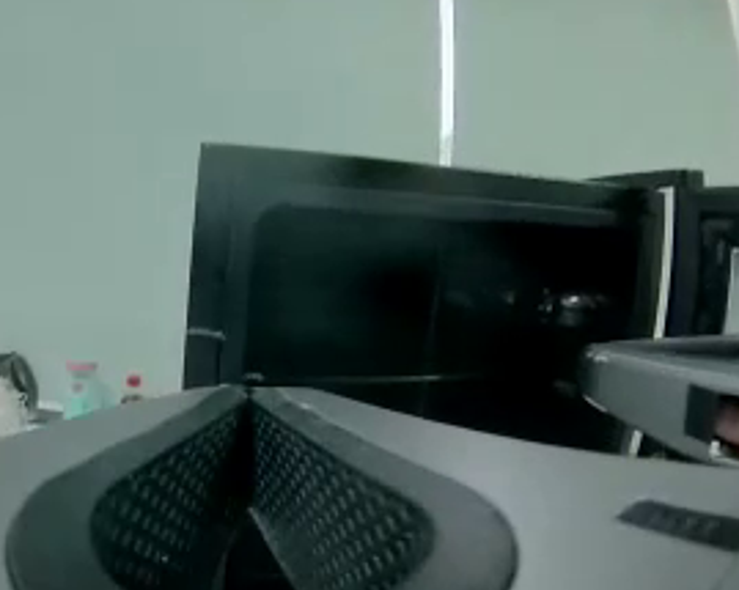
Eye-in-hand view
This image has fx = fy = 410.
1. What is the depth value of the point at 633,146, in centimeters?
137.3 centimeters
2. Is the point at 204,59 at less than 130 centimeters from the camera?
yep
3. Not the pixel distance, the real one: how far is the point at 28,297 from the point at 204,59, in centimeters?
74.2 centimeters
